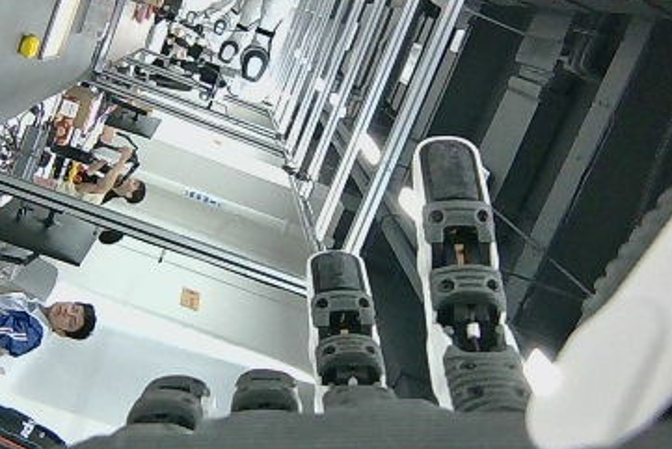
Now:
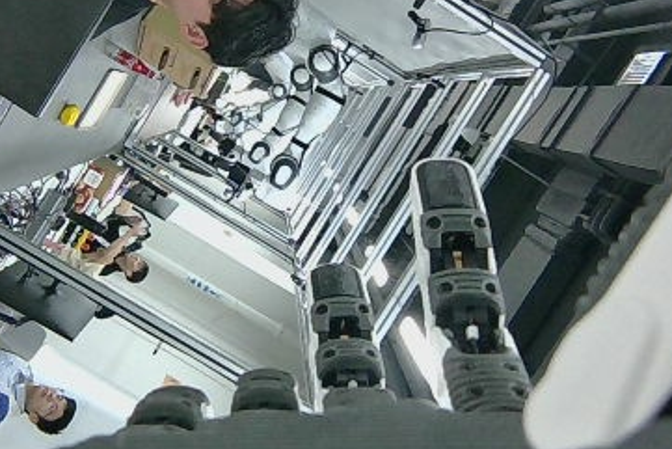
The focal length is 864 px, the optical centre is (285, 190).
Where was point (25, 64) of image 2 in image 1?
out of view
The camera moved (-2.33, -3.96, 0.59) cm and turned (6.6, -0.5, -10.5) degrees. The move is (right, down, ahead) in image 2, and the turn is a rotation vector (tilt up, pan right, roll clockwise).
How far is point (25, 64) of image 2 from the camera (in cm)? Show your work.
Same point in image 1: out of view, so can't triangulate
Depth ≈ 71.5 cm
